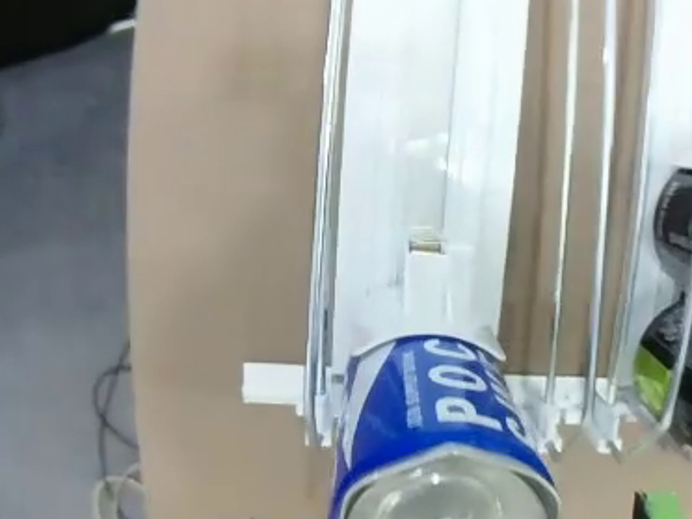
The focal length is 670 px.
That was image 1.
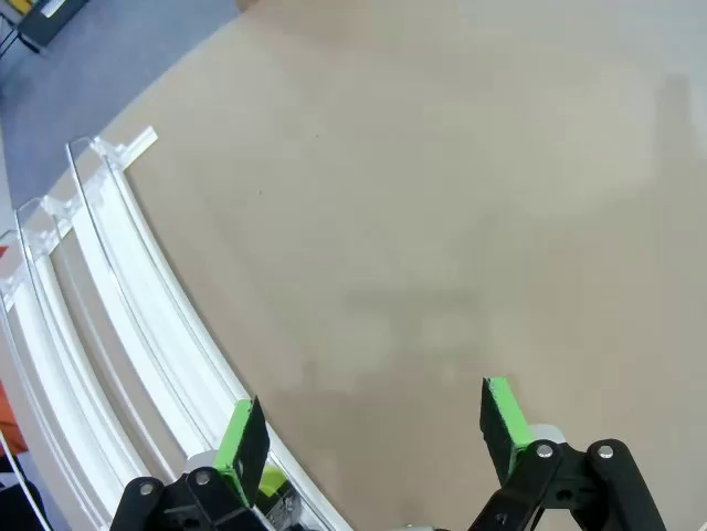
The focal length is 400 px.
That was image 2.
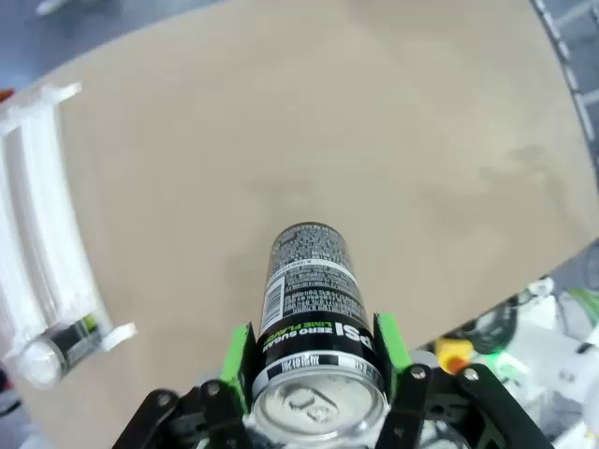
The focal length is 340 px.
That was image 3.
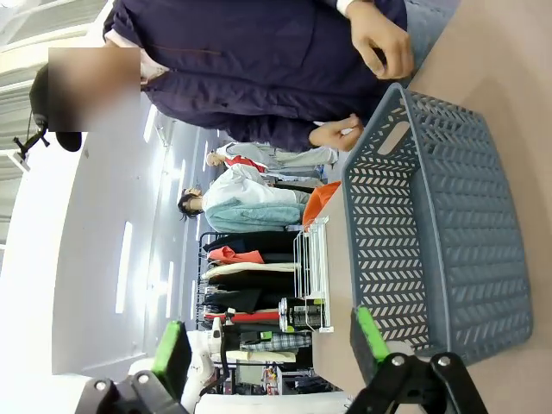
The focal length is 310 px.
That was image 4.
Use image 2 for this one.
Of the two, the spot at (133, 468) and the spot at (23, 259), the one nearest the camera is the spot at (133, 468).
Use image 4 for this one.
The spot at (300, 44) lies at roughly 21.5 in from the camera.
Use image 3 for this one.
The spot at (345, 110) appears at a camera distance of 17.8 in.
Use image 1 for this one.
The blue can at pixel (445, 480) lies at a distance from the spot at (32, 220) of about 48.8 in.
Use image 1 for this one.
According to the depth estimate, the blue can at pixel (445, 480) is 4.8 in from the camera.
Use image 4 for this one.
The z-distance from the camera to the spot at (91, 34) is 89.7 in.
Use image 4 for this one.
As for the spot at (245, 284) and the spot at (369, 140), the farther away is the spot at (245, 284).
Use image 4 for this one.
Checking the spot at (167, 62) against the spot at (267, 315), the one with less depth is the spot at (167, 62).
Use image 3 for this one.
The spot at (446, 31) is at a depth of 18.6 in.
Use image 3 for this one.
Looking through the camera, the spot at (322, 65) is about 17.6 in away.
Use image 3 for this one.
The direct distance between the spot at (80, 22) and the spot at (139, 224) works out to 53.6 in.
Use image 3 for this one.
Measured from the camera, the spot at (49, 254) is 15.5 in away.
